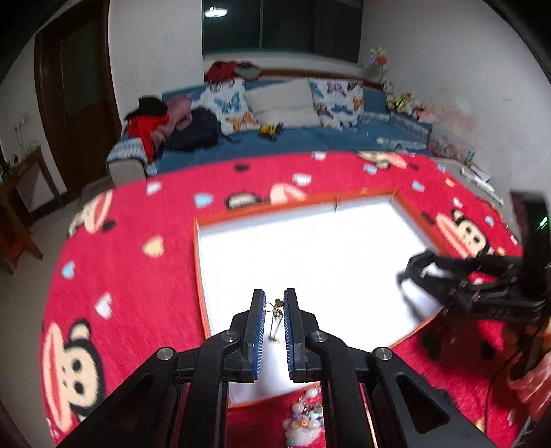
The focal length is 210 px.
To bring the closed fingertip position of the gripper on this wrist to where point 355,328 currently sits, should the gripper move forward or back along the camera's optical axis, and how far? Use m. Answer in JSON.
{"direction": "forward", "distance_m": 0.051}

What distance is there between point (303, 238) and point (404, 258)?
0.138 metres

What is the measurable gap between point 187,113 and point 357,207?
134.6cm

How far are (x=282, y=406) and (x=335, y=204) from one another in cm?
24.6

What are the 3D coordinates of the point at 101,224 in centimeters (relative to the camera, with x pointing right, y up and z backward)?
(-29.6, 2.5, -26.7)

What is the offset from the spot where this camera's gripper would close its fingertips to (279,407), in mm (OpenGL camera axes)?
(3, -103, -3)

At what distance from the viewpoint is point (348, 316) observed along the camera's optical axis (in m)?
0.190

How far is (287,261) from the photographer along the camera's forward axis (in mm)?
231

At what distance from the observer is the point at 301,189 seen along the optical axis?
0.329 m

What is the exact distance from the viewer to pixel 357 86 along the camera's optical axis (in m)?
1.496

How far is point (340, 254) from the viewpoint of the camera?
0.241 metres

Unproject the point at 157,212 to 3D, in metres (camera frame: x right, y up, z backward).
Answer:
(-0.181, 0.041, -0.286)

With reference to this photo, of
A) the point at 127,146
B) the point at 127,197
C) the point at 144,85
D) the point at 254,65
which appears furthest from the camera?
the point at 254,65

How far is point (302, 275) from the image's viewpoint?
22.0cm

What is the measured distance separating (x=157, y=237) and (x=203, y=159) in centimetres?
95.4

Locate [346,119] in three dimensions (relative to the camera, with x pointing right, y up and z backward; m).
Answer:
(0.622, 1.065, -1.582)

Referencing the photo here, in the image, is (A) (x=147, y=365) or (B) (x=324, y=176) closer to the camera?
(A) (x=147, y=365)

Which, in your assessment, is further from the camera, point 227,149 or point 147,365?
point 227,149

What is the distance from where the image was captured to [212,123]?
1.147 meters

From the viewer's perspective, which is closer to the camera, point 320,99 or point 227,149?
point 227,149

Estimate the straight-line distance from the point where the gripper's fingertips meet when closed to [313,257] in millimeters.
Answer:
115

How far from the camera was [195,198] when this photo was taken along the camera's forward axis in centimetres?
30.8

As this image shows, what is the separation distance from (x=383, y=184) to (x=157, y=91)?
6.043ft

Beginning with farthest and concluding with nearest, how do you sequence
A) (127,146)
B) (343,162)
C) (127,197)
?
1. (127,146)
2. (343,162)
3. (127,197)

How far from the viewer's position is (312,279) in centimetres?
21.7

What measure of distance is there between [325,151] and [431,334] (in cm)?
121.5

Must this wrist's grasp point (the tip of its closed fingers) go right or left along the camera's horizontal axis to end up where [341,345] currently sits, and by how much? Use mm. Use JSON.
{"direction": "right", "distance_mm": 25}
